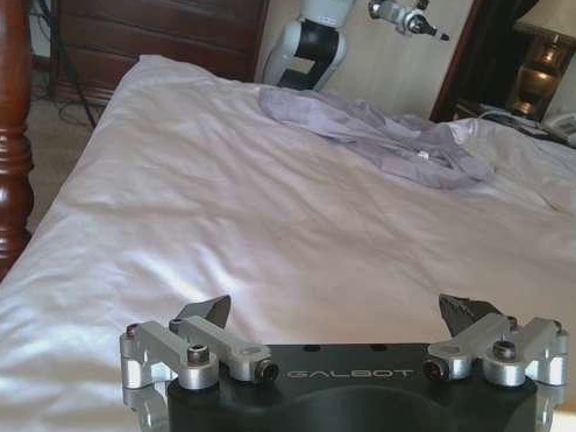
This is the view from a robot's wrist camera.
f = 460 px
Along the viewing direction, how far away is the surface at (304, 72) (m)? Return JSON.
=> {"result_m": 2.21}
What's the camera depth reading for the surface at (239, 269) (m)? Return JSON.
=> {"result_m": 0.54}
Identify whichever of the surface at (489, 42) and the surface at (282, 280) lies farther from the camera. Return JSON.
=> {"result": "surface at (489, 42)"}
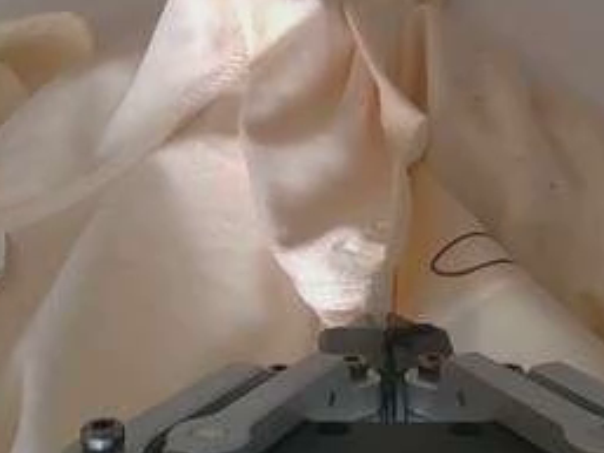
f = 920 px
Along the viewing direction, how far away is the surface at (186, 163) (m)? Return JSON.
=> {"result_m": 0.29}
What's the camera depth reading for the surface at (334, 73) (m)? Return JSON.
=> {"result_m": 0.29}
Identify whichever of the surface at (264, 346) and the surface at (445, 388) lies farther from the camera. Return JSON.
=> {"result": "surface at (264, 346)"}
